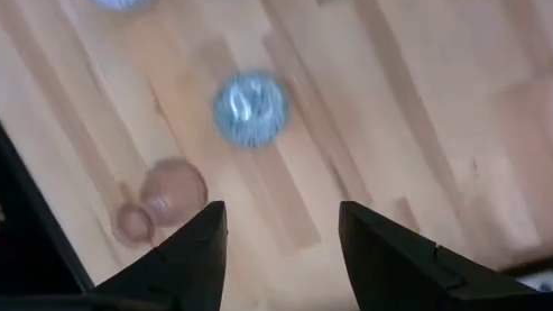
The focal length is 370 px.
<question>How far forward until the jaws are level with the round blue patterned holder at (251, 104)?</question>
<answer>About 197 millimeters</answer>
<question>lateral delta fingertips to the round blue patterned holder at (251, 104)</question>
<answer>Left by 15 millimeters</answer>
